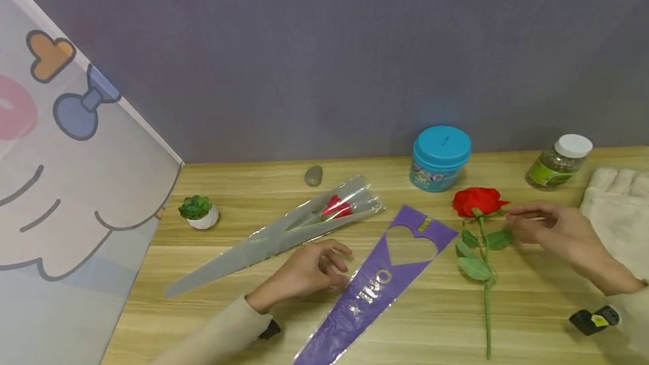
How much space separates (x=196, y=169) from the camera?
743 millimetres

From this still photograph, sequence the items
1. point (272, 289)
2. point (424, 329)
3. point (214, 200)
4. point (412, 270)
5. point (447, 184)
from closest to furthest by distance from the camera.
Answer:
1. point (272, 289)
2. point (424, 329)
3. point (412, 270)
4. point (447, 184)
5. point (214, 200)

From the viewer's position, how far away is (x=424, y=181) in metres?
0.609

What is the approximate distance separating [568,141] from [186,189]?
75.2 centimetres

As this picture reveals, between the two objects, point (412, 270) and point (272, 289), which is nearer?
point (272, 289)

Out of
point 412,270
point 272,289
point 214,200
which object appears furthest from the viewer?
point 214,200

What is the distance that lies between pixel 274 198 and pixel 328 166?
0.486 feet

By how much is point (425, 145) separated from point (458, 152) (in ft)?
0.187

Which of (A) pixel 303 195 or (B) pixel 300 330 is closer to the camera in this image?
(B) pixel 300 330

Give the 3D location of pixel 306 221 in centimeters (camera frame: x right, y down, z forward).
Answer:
(-3.5, 8.5, 60.1)

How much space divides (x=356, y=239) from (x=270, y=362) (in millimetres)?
260

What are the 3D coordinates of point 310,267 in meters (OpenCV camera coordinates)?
(-0.020, 0.137, 0.448)

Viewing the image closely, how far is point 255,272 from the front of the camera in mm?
554

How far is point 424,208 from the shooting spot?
603 mm

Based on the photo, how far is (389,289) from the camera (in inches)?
20.38

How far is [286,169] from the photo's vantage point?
70.9 cm

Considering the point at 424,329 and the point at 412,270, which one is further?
the point at 412,270

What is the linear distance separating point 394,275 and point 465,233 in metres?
0.152

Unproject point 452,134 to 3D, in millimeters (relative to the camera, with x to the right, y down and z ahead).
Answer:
(224, -93, 556)

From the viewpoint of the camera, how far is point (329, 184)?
0.666 m

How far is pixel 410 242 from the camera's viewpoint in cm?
56.5

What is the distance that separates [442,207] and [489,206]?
0.257 feet

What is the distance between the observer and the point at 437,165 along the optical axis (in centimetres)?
57.1
